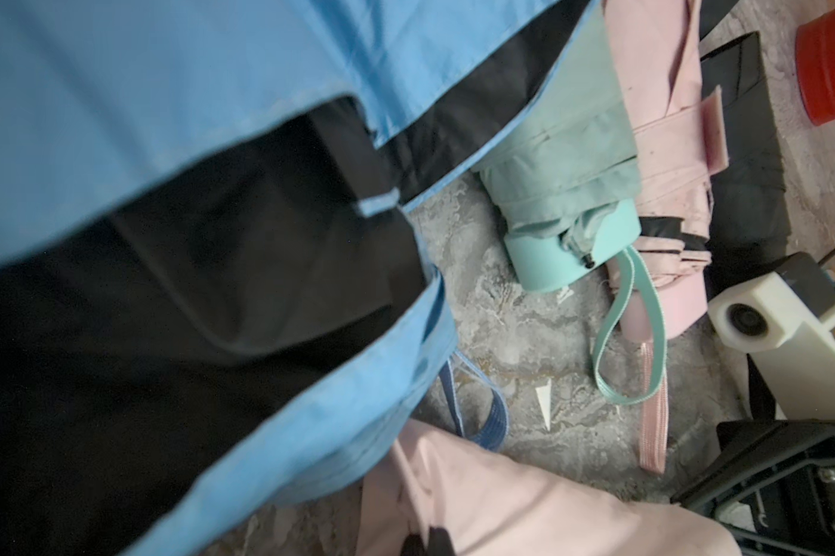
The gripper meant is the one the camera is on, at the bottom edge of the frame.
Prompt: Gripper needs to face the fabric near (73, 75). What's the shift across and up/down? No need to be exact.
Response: Roughly 29 mm to the left and 90 mm up.

